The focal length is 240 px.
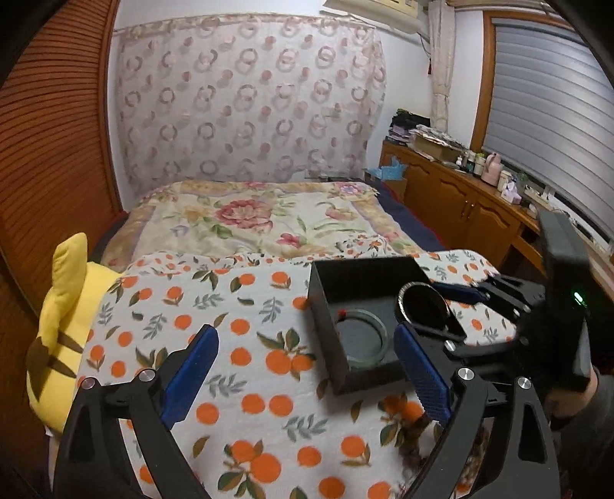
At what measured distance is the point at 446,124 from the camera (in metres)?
1.59

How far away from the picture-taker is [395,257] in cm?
26.6

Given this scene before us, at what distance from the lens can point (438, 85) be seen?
1415 mm

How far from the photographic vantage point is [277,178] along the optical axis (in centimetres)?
200.6

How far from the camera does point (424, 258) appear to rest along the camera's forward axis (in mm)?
377

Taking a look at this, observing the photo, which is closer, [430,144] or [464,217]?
[464,217]

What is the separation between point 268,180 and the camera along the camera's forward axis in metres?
2.00

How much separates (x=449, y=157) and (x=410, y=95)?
2.887 ft

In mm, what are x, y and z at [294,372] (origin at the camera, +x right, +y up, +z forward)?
(-11, -104, 205)

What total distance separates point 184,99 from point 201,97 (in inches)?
5.50

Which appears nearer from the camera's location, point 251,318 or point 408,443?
point 408,443

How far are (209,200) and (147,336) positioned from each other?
1024 mm

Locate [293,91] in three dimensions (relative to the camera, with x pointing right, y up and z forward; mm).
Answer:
(-105, 1380, 1551)

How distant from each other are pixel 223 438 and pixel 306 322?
0.15m

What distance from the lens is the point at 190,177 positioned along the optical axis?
1.75m

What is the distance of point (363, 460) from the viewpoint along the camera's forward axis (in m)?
0.14

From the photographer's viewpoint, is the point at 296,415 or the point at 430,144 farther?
the point at 430,144
